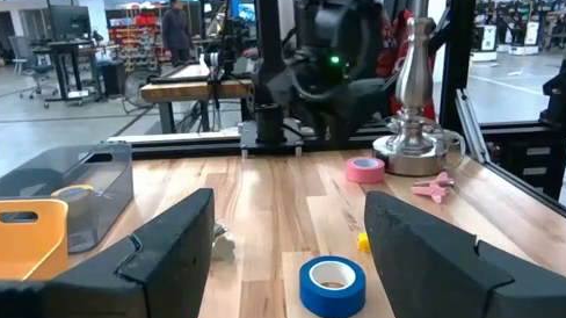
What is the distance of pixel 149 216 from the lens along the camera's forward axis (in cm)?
56.2

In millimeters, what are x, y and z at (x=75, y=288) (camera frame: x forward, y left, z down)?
(39, 22, 14)

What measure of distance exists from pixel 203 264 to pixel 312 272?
32.1 cm

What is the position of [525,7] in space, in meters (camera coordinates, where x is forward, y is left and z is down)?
(4.621, -2.910, -1.822)

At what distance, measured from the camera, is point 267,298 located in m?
0.395

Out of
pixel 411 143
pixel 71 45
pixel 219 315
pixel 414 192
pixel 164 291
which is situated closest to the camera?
pixel 164 291

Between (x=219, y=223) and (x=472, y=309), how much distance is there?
0.496 metres

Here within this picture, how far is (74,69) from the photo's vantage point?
14.504 ft

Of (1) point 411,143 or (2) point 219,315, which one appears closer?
(2) point 219,315

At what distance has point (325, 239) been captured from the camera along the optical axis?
49.9 centimetres

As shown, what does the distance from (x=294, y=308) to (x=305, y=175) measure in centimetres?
33.7

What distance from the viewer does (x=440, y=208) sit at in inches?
22.15

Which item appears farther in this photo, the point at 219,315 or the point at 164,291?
the point at 219,315

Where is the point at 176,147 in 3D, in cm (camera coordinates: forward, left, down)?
(81.3, 23.4, -2.4)

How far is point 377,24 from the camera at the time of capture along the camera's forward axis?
45.8cm

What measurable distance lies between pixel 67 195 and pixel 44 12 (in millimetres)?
5183

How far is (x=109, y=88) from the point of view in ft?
14.878

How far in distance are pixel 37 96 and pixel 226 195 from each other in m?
5.431

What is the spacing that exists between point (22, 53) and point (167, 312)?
228.81 inches

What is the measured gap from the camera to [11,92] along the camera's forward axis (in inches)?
180.88

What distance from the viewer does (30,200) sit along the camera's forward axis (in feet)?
1.352

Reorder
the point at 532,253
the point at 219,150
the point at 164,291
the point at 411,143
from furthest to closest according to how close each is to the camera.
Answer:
the point at 219,150 > the point at 411,143 > the point at 532,253 > the point at 164,291

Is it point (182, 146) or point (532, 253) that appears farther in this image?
point (182, 146)
